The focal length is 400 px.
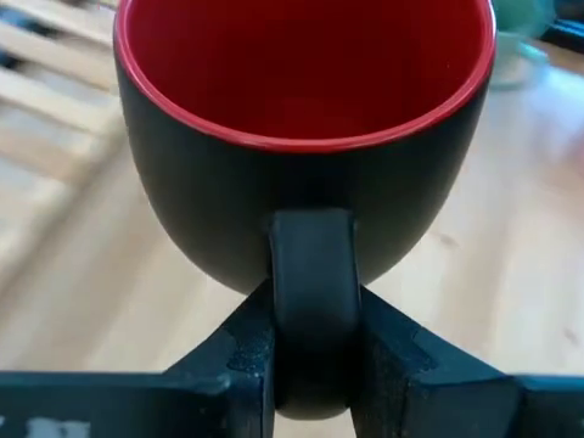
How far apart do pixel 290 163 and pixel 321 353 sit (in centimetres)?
3.8

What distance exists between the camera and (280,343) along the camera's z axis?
0.256 ft

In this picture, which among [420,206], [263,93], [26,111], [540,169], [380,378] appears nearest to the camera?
[380,378]

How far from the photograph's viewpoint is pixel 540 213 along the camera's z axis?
1.301 ft

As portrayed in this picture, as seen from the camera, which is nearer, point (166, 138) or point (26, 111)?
point (166, 138)

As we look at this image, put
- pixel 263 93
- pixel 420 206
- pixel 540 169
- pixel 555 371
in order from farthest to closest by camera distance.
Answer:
1. pixel 540 169
2. pixel 555 371
3. pixel 263 93
4. pixel 420 206

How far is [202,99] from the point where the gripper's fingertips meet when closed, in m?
0.07

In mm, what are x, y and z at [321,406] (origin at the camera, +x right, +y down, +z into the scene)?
(6, 40, 83)

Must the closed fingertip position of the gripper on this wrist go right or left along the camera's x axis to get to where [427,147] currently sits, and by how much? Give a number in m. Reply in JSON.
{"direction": "right", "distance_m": 0.026}

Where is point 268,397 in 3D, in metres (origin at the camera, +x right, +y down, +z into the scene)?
(-0.004, 0.030, 0.065)

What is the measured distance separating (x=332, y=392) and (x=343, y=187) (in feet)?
0.14

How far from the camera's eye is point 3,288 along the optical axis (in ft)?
1.04

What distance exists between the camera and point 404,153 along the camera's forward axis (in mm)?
84

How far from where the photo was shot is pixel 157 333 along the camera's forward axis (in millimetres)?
314

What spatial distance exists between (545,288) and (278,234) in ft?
1.20

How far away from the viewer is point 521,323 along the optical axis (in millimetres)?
346

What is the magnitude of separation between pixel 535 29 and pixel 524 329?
284 millimetres

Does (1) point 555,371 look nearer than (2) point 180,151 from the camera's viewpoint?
No

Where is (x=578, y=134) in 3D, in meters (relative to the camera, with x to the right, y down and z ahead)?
(0.312, -0.092, 0.446)

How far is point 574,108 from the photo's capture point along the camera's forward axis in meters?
0.46

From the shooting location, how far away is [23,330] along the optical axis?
0.30 metres

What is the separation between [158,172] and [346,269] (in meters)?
0.05

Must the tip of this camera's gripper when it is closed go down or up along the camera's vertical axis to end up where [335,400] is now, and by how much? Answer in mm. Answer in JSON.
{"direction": "down", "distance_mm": 18}

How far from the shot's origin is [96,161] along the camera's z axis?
375mm

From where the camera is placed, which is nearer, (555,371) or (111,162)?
(555,371)

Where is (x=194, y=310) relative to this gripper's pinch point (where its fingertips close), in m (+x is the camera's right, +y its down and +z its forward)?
(-0.086, 0.057, 0.215)

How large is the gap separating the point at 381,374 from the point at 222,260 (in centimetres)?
5.5
